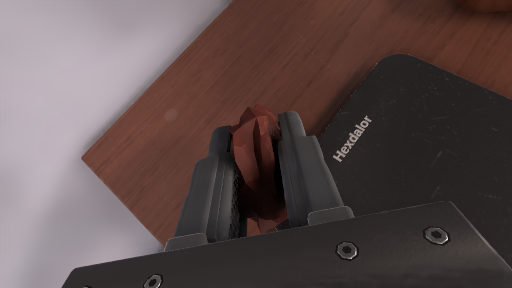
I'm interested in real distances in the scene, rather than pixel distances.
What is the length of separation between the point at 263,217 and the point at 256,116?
0.043 m

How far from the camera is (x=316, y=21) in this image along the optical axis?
26.8 cm

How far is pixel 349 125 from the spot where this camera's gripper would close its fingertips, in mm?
85

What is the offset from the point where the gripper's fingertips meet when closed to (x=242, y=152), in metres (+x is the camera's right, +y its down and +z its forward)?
(-0.008, 0.005, -0.041)

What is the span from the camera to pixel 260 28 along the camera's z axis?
0.910 feet

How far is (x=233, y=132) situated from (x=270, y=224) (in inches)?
1.90

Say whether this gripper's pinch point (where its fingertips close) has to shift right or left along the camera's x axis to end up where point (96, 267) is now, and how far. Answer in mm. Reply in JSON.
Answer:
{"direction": "left", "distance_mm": 43}

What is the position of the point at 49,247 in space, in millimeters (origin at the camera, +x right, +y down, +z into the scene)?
(-230, 115, 310)

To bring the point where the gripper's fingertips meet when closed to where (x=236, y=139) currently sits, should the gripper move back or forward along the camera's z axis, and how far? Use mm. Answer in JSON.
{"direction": "back", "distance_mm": 39}

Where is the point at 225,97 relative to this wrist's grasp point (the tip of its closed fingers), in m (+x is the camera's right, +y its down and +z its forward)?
(-0.030, -0.041, 0.101)

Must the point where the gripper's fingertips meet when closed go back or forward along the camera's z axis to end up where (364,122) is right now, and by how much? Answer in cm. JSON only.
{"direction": "forward", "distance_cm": 4.9}

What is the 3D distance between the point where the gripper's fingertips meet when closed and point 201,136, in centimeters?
10.4

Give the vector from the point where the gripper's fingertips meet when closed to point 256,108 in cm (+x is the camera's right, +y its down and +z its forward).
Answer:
(-0.2, -1.6, -1.8)

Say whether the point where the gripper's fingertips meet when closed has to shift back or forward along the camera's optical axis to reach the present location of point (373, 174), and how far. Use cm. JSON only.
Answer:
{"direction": "forward", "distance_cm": 3.5}

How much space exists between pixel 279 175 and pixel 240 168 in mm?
28

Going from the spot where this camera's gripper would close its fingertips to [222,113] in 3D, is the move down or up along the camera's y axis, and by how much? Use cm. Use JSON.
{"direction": "up", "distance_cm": 2.6}

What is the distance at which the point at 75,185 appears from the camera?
0.953 feet

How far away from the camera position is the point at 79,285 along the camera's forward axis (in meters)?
0.067

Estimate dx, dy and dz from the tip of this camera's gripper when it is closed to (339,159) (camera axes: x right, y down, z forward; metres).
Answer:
(0.056, 0.013, 0.043)

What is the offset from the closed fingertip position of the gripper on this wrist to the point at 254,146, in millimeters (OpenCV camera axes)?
(-3, 3, -34)
